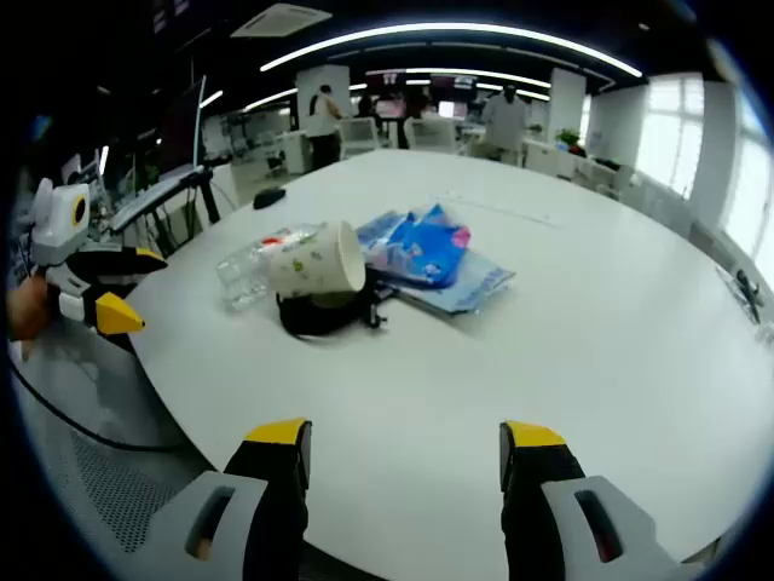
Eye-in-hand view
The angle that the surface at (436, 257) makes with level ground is 7°.
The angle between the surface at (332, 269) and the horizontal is 68°.
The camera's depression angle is 40°.
